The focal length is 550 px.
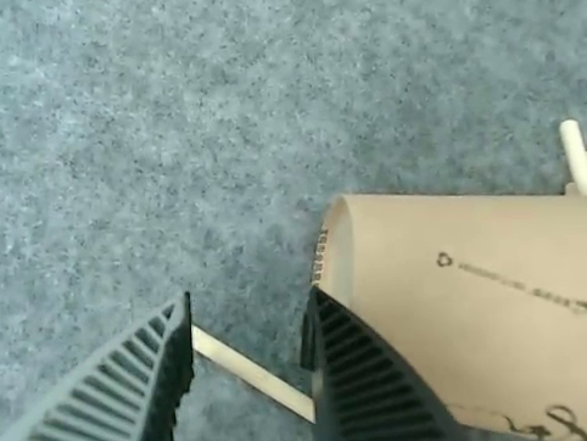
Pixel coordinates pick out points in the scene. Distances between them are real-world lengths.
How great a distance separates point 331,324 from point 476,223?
4.3cm

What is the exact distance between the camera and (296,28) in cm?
17.3

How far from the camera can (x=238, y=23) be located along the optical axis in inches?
6.64

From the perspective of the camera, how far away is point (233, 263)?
0.16 meters

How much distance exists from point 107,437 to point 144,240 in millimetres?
79

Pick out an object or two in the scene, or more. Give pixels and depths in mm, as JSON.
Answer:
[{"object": "paper cup", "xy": [490, 313], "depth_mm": 122}]

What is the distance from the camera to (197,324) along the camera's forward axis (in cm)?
15.6

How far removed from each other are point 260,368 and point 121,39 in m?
0.10

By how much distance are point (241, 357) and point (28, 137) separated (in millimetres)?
86

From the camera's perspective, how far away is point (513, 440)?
17.9cm

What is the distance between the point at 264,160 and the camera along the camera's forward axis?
16.6cm

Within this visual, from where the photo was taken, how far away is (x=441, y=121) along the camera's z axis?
182 millimetres

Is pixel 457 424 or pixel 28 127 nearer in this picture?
pixel 457 424

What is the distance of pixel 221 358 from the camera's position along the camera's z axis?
0.15 metres

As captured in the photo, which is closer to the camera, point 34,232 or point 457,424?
point 457,424

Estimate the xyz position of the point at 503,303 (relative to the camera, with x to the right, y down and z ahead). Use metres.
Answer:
(0.045, 0.018, 0.122)

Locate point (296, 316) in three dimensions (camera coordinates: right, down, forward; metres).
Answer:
(0.001, 0.029, 0.164)

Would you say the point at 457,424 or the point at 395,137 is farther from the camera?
the point at 395,137
